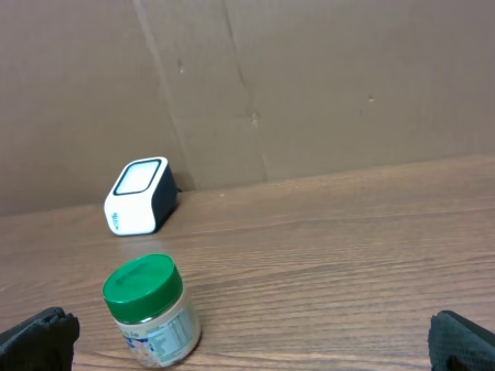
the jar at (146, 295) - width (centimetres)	6.4
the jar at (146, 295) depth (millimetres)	291
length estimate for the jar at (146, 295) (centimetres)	10.2
